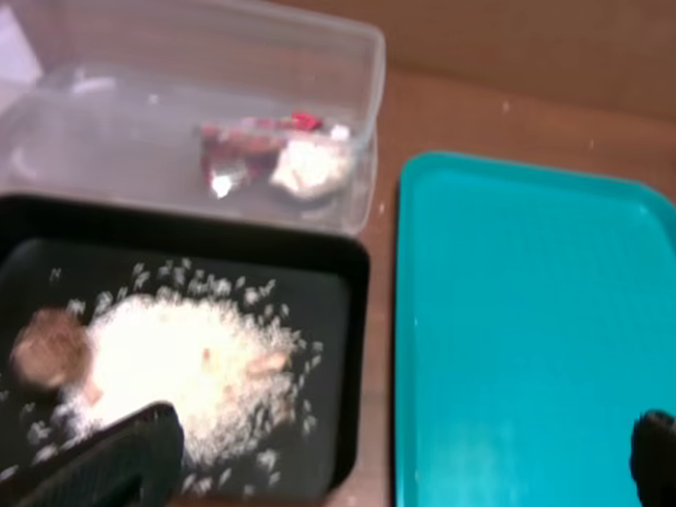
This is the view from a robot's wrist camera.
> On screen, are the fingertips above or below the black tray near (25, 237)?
In the image, the fingertips are below the black tray near (25, 237).
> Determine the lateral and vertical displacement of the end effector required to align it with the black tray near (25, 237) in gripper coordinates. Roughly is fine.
The in-plane displacement from the gripper axis to the black tray near (25, 237) amounts to 28 centimetres to the left and 6 centimetres down.
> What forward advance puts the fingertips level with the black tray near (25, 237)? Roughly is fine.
Along the gripper's pointing direction, the black tray near (25, 237) lies ahead of the fingertips by 24 centimetres.
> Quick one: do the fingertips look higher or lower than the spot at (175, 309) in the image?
The fingertips are lower in the image.
